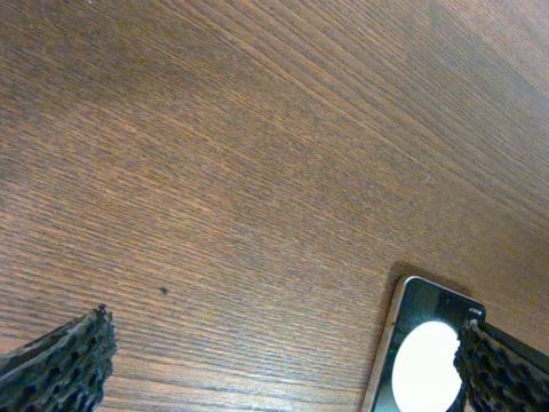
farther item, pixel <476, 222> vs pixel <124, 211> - Pixel <476, 222>
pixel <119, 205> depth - 154 millimeters
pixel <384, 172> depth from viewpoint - 210 millimeters
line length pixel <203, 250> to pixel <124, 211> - 37 millimeters
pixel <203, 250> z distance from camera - 167 millimeters
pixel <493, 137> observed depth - 251 millimeters
